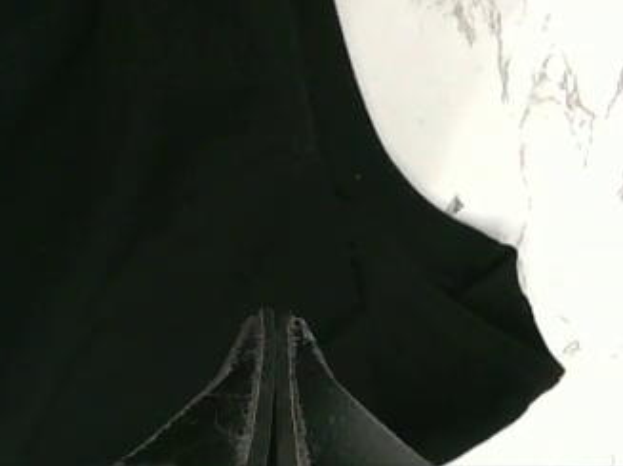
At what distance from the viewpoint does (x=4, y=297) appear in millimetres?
173

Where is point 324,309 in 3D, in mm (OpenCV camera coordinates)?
(4, 24, 233)

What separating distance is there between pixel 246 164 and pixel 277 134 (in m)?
0.012

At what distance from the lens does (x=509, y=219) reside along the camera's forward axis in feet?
0.946

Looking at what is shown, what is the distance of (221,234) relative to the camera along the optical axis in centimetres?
20.8

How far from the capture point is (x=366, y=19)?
0.225 m

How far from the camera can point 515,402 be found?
0.282m

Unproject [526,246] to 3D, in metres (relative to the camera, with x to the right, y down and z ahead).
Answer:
(0.085, 0.005, 0.299)

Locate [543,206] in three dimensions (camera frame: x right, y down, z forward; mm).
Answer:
(92, -11, 298)

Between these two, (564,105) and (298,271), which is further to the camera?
(564,105)

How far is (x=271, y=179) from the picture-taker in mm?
211

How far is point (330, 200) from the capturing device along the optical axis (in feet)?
0.741

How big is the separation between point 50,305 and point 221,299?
51mm

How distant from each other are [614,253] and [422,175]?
0.130 meters

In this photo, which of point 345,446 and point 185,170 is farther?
point 185,170

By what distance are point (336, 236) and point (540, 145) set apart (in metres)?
0.104

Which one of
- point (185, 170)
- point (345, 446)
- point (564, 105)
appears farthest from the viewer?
point (564, 105)

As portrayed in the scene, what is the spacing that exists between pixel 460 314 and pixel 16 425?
5.83 inches

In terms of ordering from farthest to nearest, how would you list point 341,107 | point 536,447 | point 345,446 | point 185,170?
point 536,447, point 341,107, point 185,170, point 345,446

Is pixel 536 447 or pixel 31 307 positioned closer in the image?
pixel 31 307

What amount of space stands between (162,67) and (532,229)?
173mm

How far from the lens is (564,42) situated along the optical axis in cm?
27.9

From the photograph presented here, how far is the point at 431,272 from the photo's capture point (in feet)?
0.847
